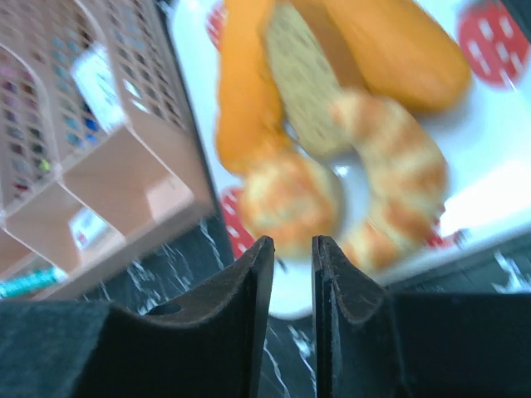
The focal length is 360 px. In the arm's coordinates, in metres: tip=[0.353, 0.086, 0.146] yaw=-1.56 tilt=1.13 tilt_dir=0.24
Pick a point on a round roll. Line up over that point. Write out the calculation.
Round roll: at (291, 199)
Where the gripper would land: (371, 256)
Error right in the picture ≈ -0.041 m
Error up in the picture ≈ 0.037 m
Picture right, in the arm's axes = (cos(yaw), sin(yaw)) = (cos(-1.56), sin(-1.56)) = (0.011, -1.000)
Picture up, in the arm's axes = (-sin(yaw), cos(yaw)) = (1.000, 0.011)
Move = error right × picture right + error up × picture up = -0.041 × (0.011, -1.000) + 0.037 × (1.000, 0.011) = (0.037, 0.041) m
Target = tip + move = (0.353, 0.086) + (0.037, 0.041) = (0.390, 0.127) m
Length of the move = √(0.037² + 0.041²) = 0.055 m
Already lined up (within 0.02 m)? 0.055 ≥ 0.02, so no
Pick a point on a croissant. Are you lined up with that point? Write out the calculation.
Croissant: at (395, 165)
Where the gripper would land: (371, 256)
Error right in the picture ≈ 0.032 m
Error up in the picture ≈ 0.050 m
Picture right, in the arm's axes = (cos(yaw), sin(yaw)) = (cos(-1.56), sin(-1.56)) = (0.011, -1.000)
Picture up, in the arm's axes = (-sin(yaw), cos(yaw)) = (1.000, 0.011)
Move = error right × picture right + error up × picture up = 0.032 × (0.011, -1.000) + 0.050 × (1.000, 0.011) = (0.050, -0.031) m
Target = tip + move = (0.353, 0.086) + (0.050, -0.031) = (0.403, 0.055) m
Length of the move = √(0.050² + (-0.031)²) = 0.059 m
Lined up (within 0.02 m)? 0.059 ≥ 0.02, so no
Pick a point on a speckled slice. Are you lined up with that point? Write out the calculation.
Speckled slice: at (299, 74)
Where the gripper would land: (371, 256)
Error right in the picture ≈ -0.034 m
Error up in the picture ≈ 0.127 m
Picture right, in the arm's axes = (cos(yaw), sin(yaw)) = (cos(-1.56), sin(-1.56)) = (0.011, -1.000)
Picture up, in the arm's axes = (-sin(yaw), cos(yaw)) = (1.000, 0.011)
Move = error right × picture right + error up × picture up = -0.034 × (0.011, -1.000) + 0.127 × (1.000, 0.011) = (0.127, 0.035) m
Target = tip + move = (0.353, 0.086) + (0.127, 0.035) = (0.480, 0.121) m
Length of the move = √(0.127² + 0.035²) = 0.132 m
Lined up (within 0.02 m)? 0.132 ≥ 0.02, so no
